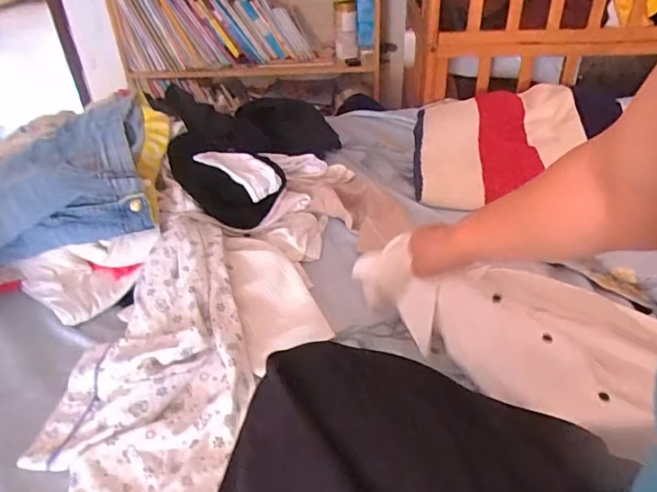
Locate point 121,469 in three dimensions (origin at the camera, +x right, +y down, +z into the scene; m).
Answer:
(-0.219, 0.237, 0.535)

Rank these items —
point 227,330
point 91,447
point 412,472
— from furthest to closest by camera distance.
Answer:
1. point 227,330
2. point 91,447
3. point 412,472

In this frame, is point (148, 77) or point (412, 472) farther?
point (148, 77)

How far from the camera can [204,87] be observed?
5.731ft

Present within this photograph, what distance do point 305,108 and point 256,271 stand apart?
567 mm

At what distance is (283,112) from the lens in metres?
1.157

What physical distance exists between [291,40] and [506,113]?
2.690 ft

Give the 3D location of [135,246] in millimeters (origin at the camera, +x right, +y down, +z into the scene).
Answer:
(-298, 1, 780)

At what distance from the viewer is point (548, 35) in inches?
46.25

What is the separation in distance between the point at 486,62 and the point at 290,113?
1.702ft

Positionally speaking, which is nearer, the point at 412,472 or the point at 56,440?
the point at 412,472

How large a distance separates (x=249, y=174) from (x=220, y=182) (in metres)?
0.059

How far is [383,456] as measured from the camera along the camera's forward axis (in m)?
0.363

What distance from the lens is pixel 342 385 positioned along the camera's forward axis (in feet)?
1.321

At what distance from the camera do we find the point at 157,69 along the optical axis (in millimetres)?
1705

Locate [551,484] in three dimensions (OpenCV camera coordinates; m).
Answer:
(0.152, 0.163, 0.345)

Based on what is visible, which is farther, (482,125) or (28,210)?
(482,125)

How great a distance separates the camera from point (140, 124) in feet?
2.789

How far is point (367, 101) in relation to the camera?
1.367 meters

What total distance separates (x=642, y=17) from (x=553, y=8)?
0.204 meters

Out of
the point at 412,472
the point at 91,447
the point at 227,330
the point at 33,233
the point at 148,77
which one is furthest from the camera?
the point at 148,77

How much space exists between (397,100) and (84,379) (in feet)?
5.437

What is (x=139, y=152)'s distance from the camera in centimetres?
82.7
